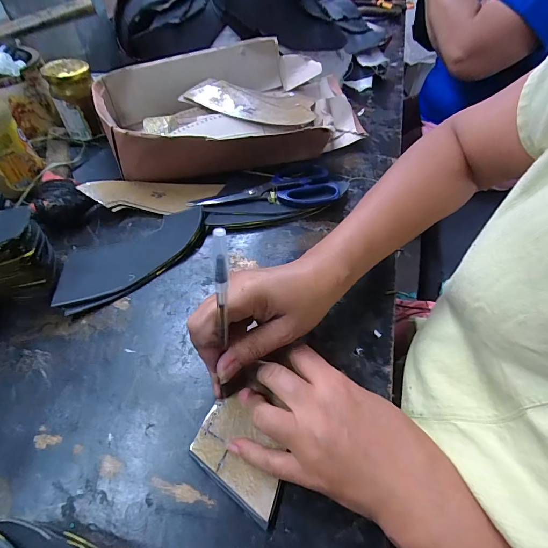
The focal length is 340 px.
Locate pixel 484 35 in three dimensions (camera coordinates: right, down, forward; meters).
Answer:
(0.353, -0.399, 0.573)

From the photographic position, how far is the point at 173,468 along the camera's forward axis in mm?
255

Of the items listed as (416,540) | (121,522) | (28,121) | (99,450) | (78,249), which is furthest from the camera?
(28,121)

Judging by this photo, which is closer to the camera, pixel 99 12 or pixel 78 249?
pixel 78 249

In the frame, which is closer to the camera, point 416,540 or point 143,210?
point 416,540

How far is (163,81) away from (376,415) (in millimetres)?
539

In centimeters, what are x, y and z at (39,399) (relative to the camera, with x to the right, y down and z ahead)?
(-19.7, 10.6, 28.8)

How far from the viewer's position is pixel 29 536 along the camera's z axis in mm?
191

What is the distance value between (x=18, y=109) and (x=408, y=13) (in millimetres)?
793

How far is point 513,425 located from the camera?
20.1 centimetres

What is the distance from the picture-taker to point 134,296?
0.35 m

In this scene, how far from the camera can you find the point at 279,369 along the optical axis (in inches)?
10.05

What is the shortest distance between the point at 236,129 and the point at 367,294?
0.987 feet

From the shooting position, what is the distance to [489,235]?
227 millimetres

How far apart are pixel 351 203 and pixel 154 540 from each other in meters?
0.39

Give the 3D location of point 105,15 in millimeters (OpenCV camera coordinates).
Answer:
(-296, -452, 598)

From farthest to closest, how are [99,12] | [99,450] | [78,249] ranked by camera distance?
[99,12], [78,249], [99,450]

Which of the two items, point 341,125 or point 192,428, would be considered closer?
point 192,428

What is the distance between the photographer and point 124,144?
409 millimetres

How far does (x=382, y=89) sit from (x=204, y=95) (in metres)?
0.38

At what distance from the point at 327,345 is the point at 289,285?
0.303 feet

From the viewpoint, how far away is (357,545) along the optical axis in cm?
22.8

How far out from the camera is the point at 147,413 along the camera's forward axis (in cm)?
28.1
